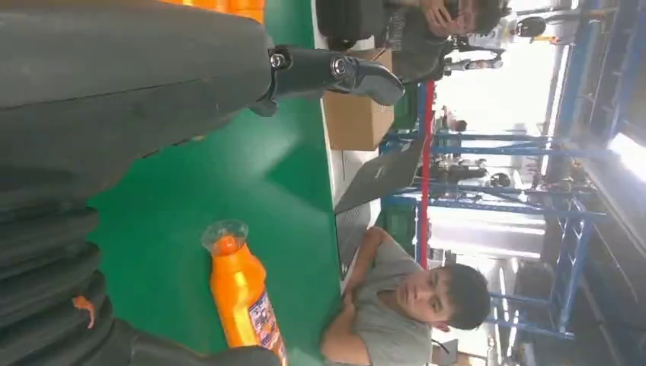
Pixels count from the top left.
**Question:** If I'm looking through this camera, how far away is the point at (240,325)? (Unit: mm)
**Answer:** 445 millimetres

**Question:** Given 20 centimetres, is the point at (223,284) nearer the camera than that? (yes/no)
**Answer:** no

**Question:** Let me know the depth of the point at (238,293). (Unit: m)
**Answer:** 0.432 metres

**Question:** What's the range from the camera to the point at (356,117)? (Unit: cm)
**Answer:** 78.9 centimetres

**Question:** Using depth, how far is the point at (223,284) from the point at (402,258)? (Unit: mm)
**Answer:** 812 millimetres

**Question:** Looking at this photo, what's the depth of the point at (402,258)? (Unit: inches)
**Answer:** 44.2 inches

